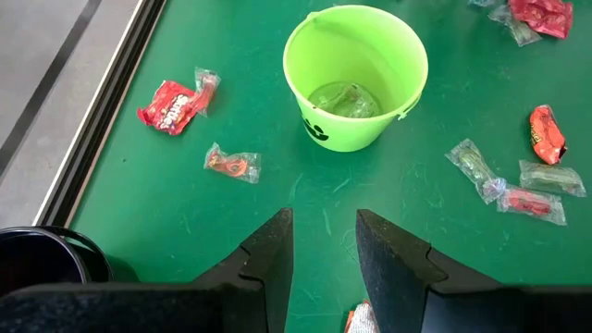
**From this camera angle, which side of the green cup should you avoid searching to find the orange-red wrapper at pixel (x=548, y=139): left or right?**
Left

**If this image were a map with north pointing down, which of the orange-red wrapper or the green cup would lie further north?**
The orange-red wrapper

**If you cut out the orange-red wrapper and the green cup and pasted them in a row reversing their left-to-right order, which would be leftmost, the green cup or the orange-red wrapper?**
The orange-red wrapper

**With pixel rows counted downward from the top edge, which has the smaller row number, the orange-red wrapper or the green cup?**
The green cup

